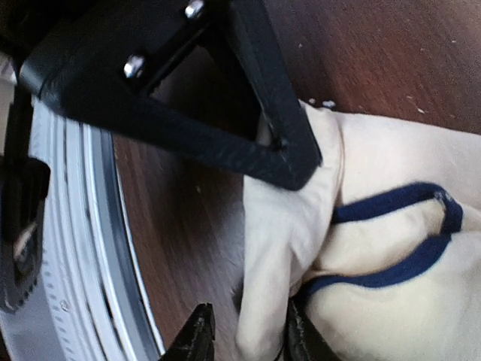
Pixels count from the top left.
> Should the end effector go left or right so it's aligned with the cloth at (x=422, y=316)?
That's right.
